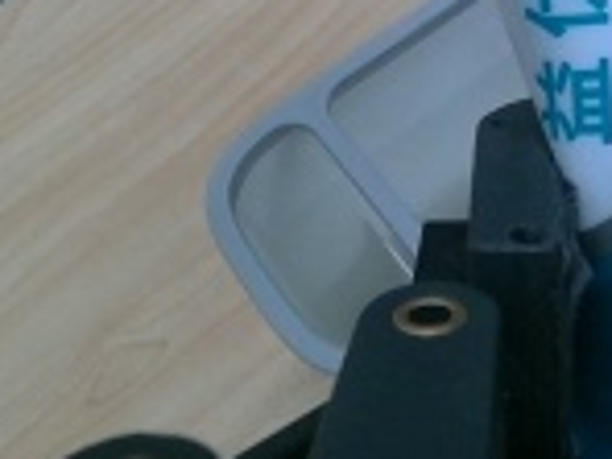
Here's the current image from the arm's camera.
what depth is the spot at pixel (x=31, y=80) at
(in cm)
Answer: 41.3 cm.
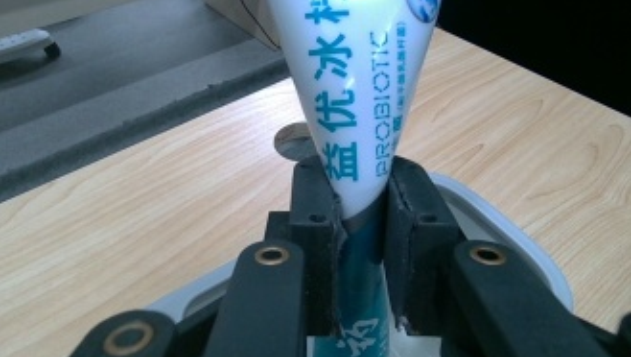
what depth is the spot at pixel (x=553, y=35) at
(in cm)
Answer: 114.3 cm.
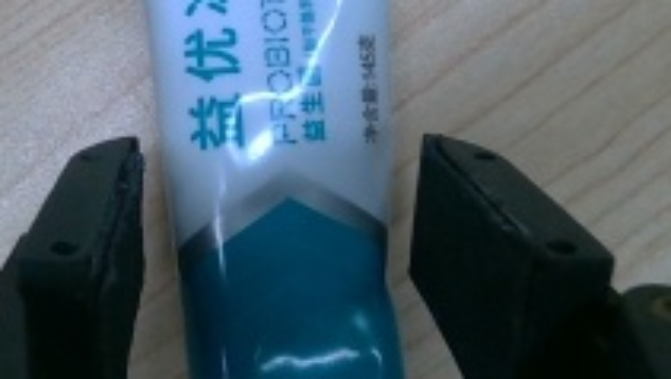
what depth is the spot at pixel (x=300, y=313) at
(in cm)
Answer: 8.5 cm.
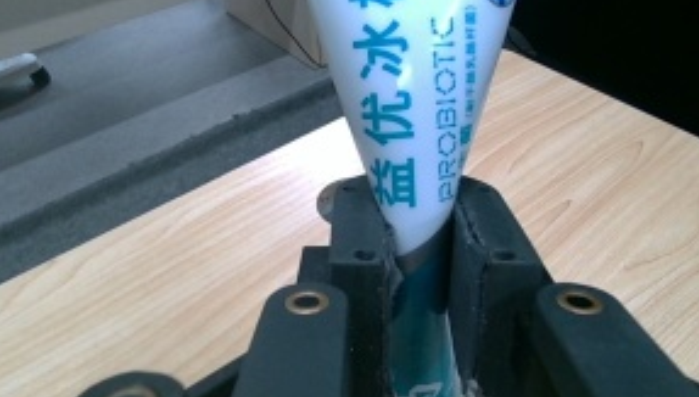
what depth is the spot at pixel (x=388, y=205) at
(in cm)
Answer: 8.9 cm.
